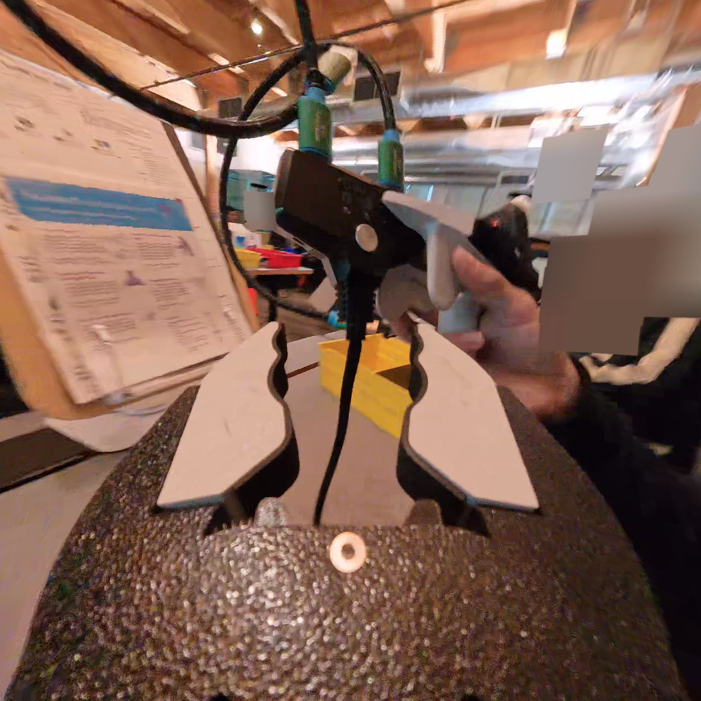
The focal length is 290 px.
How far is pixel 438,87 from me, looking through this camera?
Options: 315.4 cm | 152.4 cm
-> 315.4 cm
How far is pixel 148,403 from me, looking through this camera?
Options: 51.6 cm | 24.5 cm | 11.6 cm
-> 51.6 cm
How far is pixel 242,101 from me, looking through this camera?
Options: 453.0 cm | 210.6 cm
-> 453.0 cm
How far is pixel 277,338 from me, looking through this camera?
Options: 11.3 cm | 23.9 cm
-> 11.3 cm
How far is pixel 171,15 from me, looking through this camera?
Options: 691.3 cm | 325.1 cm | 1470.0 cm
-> 325.1 cm
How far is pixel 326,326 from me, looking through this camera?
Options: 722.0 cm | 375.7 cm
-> 375.7 cm
